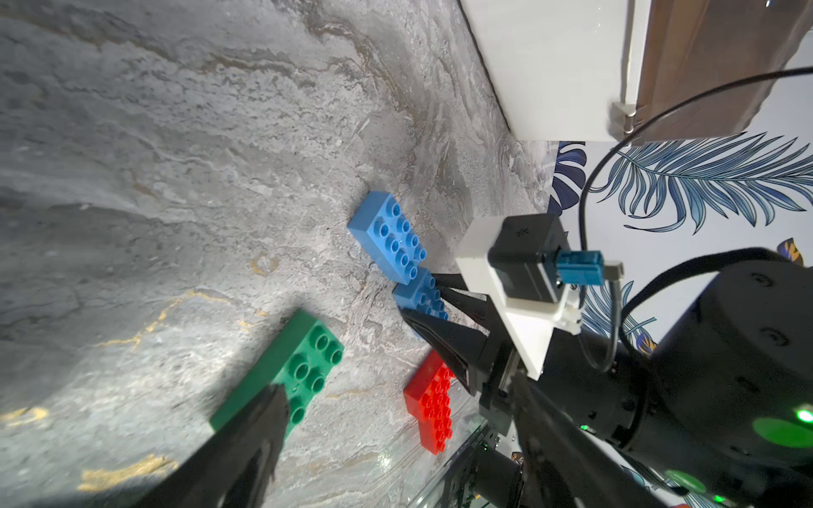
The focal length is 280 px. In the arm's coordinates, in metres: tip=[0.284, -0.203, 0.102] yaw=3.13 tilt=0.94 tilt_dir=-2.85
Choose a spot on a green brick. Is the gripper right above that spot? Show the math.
Green brick: at (306, 350)
Where the gripper would land: (261, 318)
Offset right in the image ~ 0.013 m
Offset up in the image ~ -0.017 m
Image right, in the arm's axes = (cos(yaw), sin(yaw)) = (cos(3.13), sin(3.13)) = (-1.000, 0.012)
Image up, in the arm's axes = (-sin(yaw), cos(yaw)) = (-0.012, -1.000)
Move = offset right * image right + offset up * image up = 0.013 * (-1.000, 0.012) + (-0.017) * (-0.012, -1.000) = (-0.013, 0.017) m
Goal = tip + move = (0.284, -0.203) + (-0.013, 0.017) = (0.271, -0.186) m
Distance to move = sqrt((-0.013)**2 + 0.017**2) = 0.021 m
Lined up (within 0.02 m)? 0.021 >= 0.02, so no
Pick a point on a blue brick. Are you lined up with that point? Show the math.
Blue brick: at (379, 226)
Where the gripper would land: (261, 318)
Offset right in the image ~ 0.069 m
Offset up in the image ~ 0.039 m
Image right, in the arm's axes = (cos(yaw), sin(yaw)) = (cos(3.13), sin(3.13)) = (-1.000, 0.012)
Image up, in the arm's axes = (-sin(yaw), cos(yaw)) = (-0.012, -1.000)
Move = offset right * image right + offset up * image up = 0.069 * (-1.000, 0.012) + 0.039 * (-0.012, -1.000) = (-0.069, -0.038) m
Goal = tip + move = (0.284, -0.203) + (-0.069, -0.038) = (0.215, -0.241) m
Distance to move = sqrt((-0.069)**2 + (-0.038)**2) = 0.079 m
Lined up (within 0.02 m)? 0.079 >= 0.02, so no
